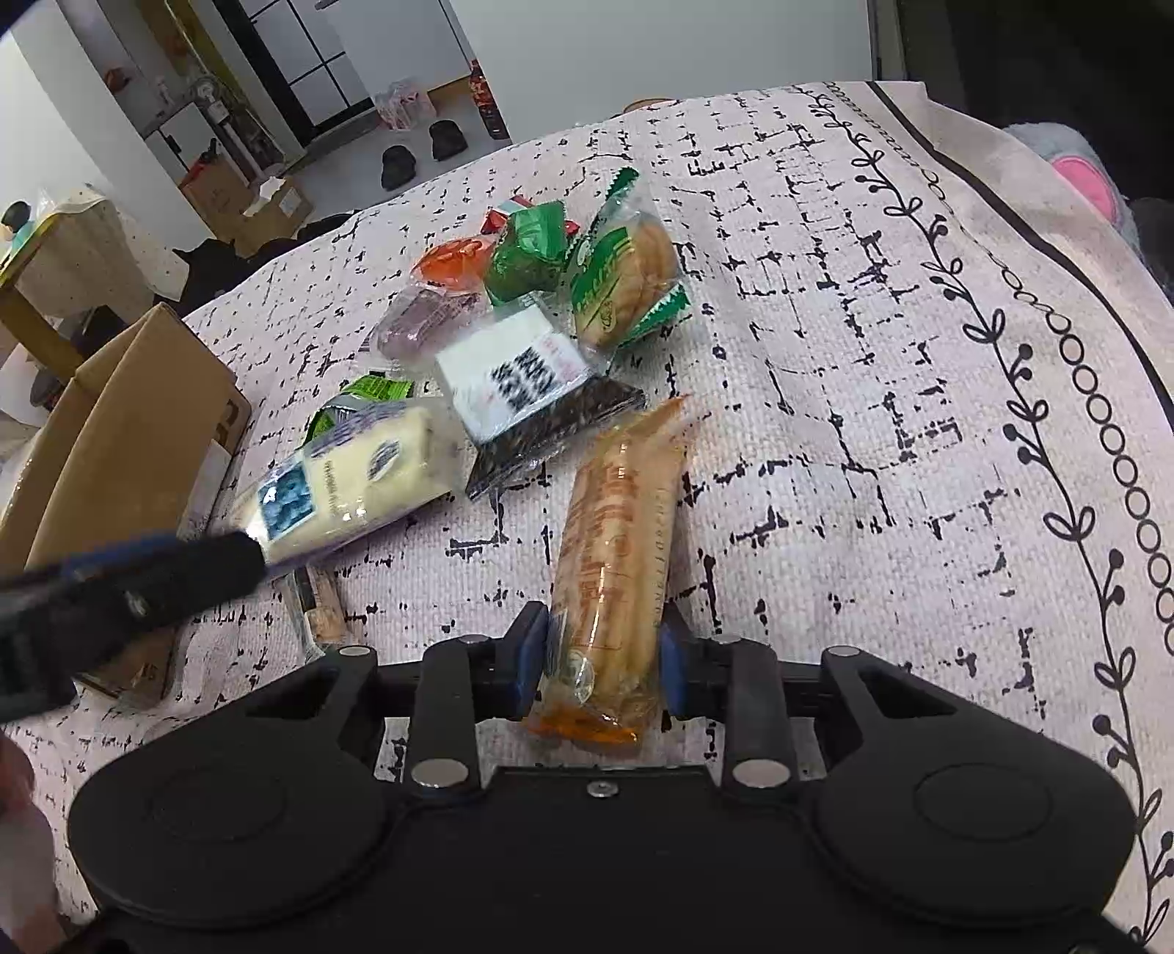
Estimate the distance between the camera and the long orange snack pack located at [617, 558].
13.0 cm.

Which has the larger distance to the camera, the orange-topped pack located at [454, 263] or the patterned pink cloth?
I'd go with the orange-topped pack.

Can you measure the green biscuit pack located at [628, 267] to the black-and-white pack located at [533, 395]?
They're about 5.8 cm apart.

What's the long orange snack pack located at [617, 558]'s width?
Around 2.8 cm across.

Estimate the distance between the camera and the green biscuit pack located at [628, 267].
Somewhere near 18.6 cm.

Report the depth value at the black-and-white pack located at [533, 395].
Depth: 18.9 cm.

